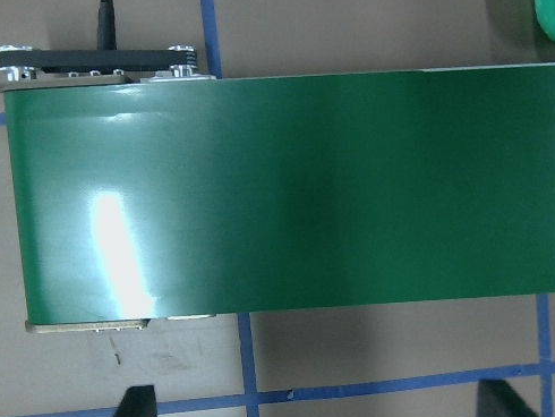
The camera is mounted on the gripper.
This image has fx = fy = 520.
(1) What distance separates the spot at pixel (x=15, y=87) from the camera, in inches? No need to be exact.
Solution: ~13 inches.
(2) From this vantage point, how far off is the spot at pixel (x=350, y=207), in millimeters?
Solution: ~339 millimeters.
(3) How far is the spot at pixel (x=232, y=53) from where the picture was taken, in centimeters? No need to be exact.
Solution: ~39 centimeters.
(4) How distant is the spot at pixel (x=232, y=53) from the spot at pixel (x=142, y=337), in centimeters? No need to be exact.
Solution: ~23 centimeters.
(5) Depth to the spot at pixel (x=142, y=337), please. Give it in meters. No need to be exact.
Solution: ~0.42 meters.
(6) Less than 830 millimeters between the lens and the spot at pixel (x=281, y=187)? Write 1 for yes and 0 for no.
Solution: 1
